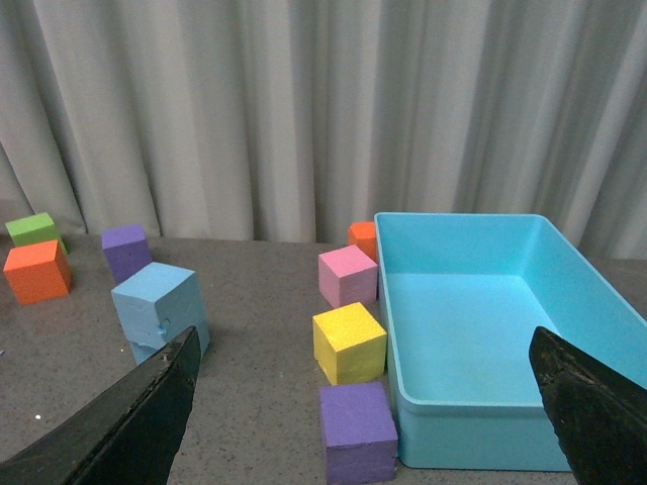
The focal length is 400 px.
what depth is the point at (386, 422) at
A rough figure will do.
33 centimetres
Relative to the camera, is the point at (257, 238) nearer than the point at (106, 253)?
No
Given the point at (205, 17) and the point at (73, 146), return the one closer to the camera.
The point at (205, 17)
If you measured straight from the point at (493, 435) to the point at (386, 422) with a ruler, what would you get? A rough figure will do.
8 centimetres
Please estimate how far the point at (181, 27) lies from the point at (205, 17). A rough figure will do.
4 centimetres
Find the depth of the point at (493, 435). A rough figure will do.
32 centimetres
